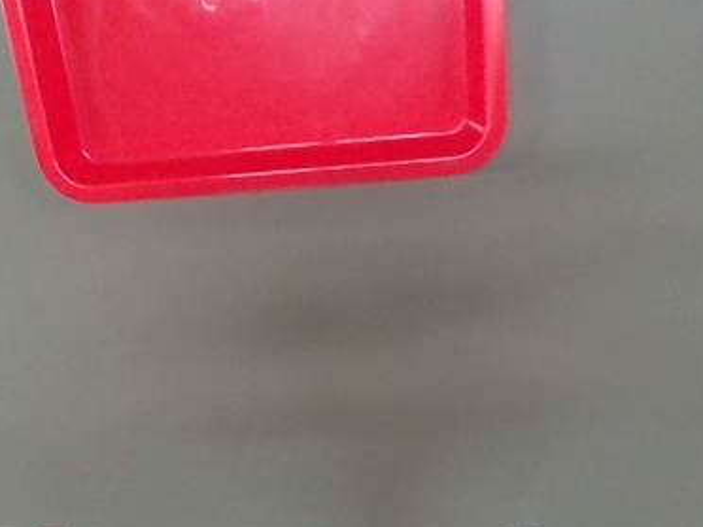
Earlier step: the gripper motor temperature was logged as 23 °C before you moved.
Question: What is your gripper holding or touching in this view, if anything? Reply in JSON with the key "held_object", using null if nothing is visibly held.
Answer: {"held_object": null}

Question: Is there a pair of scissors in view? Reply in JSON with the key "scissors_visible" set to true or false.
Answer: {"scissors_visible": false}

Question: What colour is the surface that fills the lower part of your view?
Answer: The surface is grey.

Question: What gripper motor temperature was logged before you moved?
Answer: The gripper motor temperature was logged as 23 °C.

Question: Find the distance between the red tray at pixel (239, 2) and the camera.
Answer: 509mm

